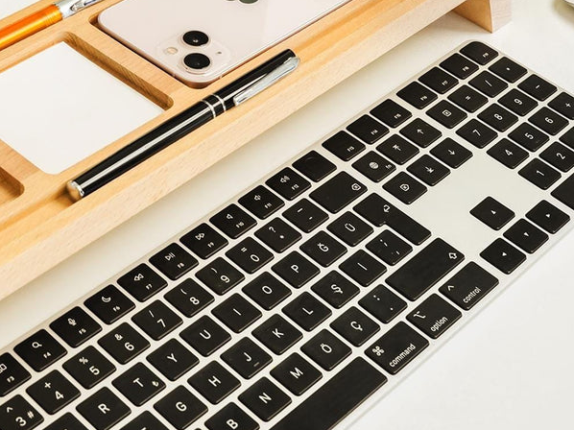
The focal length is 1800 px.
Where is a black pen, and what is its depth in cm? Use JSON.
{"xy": [182, 125], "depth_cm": 79.2}
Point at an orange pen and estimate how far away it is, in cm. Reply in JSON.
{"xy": [32, 25], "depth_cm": 84.7}
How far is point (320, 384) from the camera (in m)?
0.747
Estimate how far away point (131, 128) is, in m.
0.796
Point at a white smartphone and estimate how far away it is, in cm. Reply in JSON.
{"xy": [239, 2], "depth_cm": 86.8}
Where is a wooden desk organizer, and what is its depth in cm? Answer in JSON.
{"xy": [34, 197], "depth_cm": 75.4}
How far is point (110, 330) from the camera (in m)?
0.764
